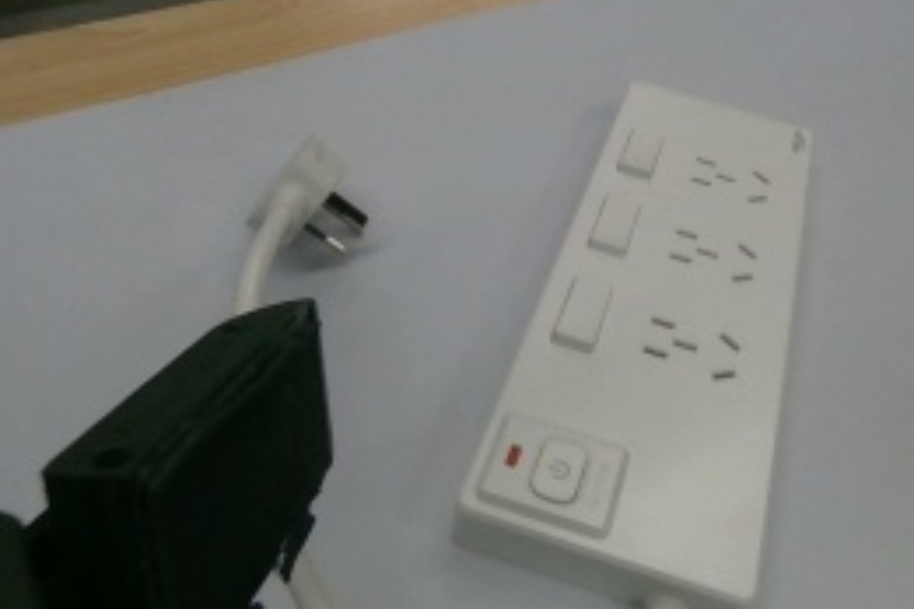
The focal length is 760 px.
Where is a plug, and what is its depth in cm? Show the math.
Position in the image: (327, 215)
Opposite edges: (285, 243), (346, 170)
Span in pixels = √((346 − 285)² + (243 − 170)²) = 95 px
Real span ≈ 3.3 cm
Distance from the camera = focal length × real span / span in pixels = 760 × 3.3 / 95 = 26.4 cm
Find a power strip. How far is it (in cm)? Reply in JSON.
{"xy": [618, 481], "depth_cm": 21.7}
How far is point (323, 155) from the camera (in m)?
0.27
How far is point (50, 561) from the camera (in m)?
0.06
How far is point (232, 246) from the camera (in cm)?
28.5
